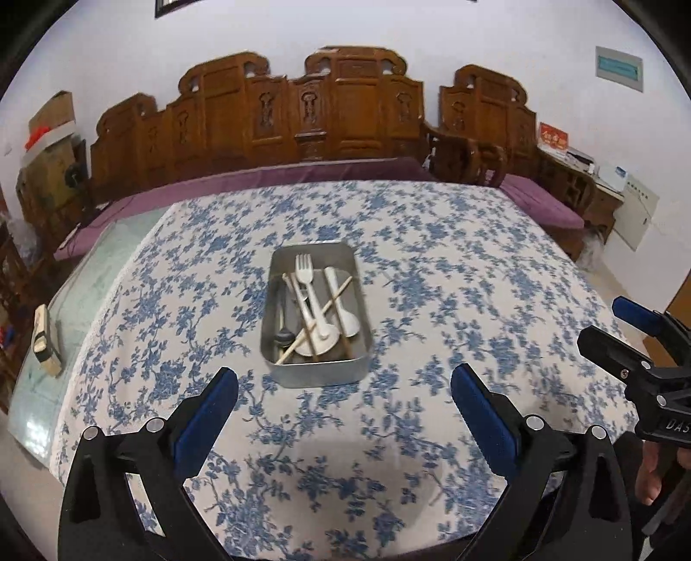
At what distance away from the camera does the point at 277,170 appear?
1136 millimetres

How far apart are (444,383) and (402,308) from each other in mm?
128

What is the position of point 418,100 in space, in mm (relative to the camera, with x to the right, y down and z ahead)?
(387, -1016, 1086)

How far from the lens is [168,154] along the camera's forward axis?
3.604 ft

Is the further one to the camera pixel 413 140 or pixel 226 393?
pixel 413 140

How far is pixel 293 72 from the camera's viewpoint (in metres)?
0.99

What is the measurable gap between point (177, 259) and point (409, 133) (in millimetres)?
1248

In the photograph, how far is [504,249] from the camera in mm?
496

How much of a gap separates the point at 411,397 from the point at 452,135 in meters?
1.01

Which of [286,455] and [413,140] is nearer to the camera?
[286,455]

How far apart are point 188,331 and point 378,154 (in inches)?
49.07

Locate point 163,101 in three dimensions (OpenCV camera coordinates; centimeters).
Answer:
(-103.4, -109.8, 93.8)

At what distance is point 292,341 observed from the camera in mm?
321

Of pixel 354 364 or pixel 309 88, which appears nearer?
pixel 354 364

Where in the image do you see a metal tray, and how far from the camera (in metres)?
(318, 374), 0.270 metres

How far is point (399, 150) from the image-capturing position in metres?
1.23

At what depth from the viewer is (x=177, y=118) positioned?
100.6 centimetres

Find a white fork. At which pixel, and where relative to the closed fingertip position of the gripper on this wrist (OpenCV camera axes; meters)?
(305, 276), offset (-0.058, -0.060, 0.266)

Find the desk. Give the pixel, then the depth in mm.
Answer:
(454, 276), 429 mm

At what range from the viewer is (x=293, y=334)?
12.87 inches

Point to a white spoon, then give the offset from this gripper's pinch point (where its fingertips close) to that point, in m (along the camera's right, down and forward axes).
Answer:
(349, 324), offset (0.006, 0.004, 0.203)
